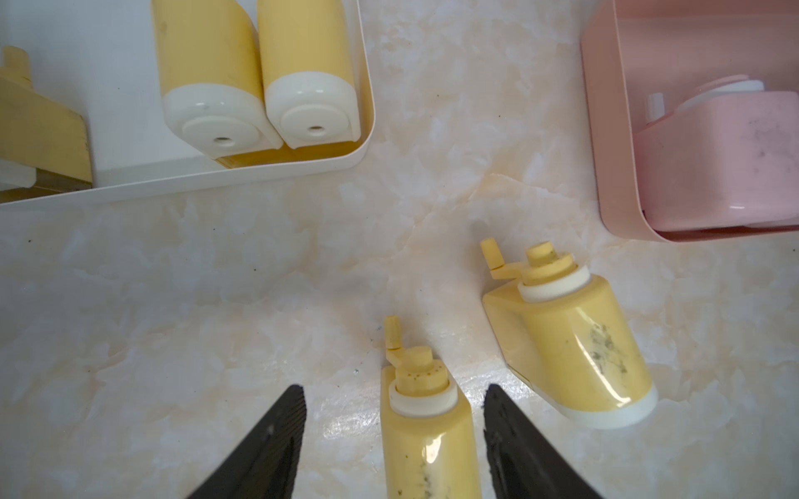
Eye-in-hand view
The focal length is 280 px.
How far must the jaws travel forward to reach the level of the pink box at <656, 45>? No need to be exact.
21 cm
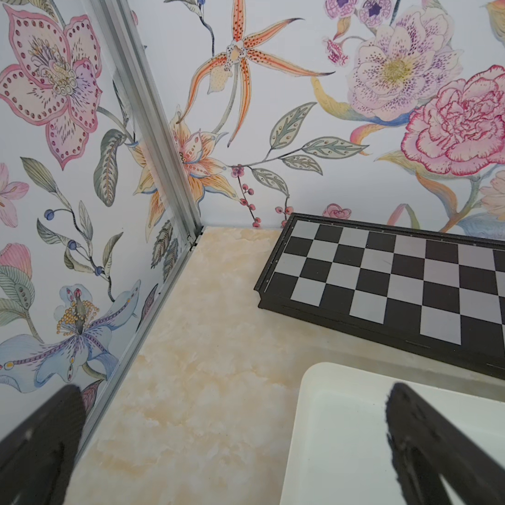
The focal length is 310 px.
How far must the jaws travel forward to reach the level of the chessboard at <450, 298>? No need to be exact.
21 cm
